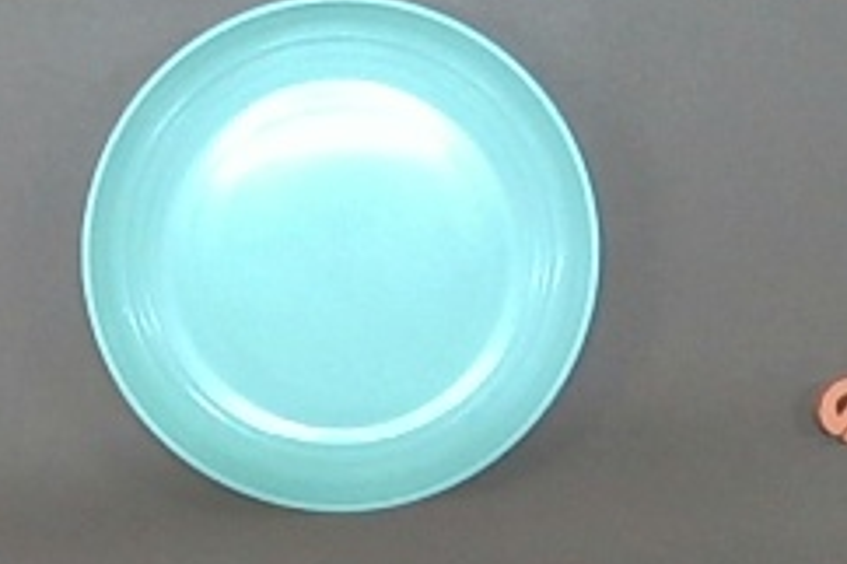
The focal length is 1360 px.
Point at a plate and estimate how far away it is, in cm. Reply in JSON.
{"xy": [337, 208], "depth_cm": 53.7}
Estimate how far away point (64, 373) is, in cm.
55.3
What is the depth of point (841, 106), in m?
0.53
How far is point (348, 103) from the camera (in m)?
0.53
